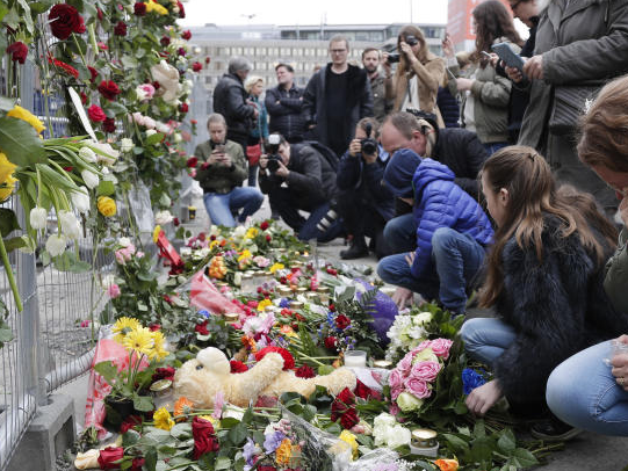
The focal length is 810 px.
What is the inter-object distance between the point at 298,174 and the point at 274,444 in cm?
555

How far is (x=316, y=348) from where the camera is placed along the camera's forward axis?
3629 millimetres

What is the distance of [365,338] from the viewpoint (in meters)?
3.73

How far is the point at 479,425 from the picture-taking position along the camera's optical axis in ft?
8.55

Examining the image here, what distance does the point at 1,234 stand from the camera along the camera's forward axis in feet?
4.97

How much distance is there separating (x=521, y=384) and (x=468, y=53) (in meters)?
4.16

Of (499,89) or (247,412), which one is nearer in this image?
(247,412)

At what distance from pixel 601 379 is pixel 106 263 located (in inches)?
91.6

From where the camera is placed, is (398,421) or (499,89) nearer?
(398,421)

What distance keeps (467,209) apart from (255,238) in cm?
295

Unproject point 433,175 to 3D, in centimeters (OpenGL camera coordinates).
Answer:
(64, 32, -429)

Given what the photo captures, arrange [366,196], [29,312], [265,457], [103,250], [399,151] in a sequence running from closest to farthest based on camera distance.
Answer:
[265,457] < [29,312] < [103,250] < [399,151] < [366,196]

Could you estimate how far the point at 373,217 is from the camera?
6.76 metres

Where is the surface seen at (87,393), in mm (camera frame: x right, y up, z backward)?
(-884, -623, -3217)

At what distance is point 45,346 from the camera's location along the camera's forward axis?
2767mm

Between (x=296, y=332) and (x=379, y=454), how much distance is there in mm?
1561

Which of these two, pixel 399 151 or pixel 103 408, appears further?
pixel 399 151

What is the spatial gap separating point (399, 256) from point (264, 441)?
2.60 meters

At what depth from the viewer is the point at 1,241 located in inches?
56.2

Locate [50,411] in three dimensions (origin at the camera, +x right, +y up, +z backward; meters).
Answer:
(-0.81, -0.55, -2.55)

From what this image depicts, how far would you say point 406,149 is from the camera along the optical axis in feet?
16.0

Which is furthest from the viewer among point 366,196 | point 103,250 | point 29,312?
point 366,196

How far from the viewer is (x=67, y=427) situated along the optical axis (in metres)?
2.72
